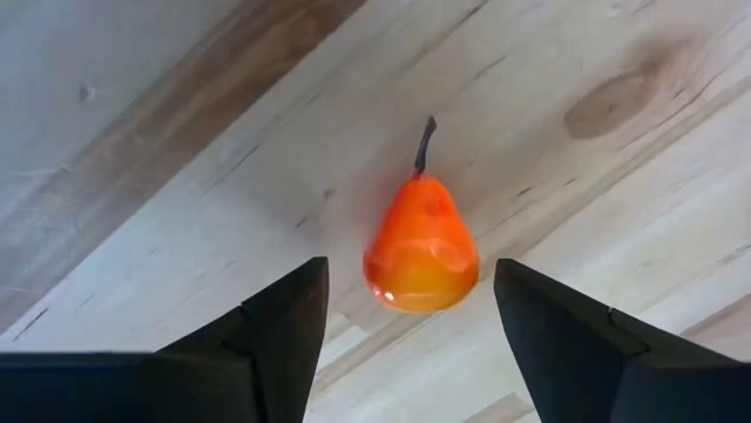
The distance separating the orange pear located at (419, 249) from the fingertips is 1.7 centimeters.
